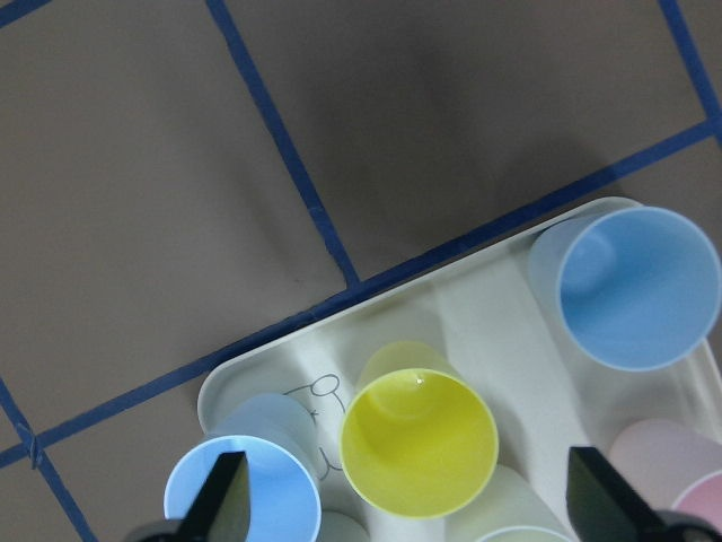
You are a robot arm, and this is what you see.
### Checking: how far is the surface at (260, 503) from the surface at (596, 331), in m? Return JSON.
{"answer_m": 0.213}

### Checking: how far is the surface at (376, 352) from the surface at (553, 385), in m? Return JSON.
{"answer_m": 0.113}

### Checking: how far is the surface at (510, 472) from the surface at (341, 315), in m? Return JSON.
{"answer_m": 0.146}

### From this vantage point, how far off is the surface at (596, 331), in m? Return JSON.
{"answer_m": 0.289}

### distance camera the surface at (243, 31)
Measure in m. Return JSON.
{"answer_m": 0.306}

